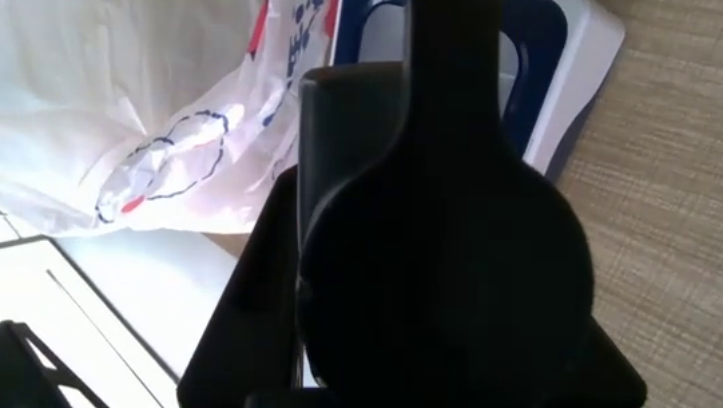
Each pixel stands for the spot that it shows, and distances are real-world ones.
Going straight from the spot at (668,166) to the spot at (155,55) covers 33.7 cm.
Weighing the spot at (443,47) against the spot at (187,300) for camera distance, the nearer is the spot at (443,47).
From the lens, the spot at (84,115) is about 33.3 cm away.
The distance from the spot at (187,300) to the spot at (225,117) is 161.8 cm.
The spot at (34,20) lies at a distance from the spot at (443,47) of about 39.5 cm.
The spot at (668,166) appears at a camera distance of 16.7 cm.
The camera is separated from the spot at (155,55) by 33.2 cm.
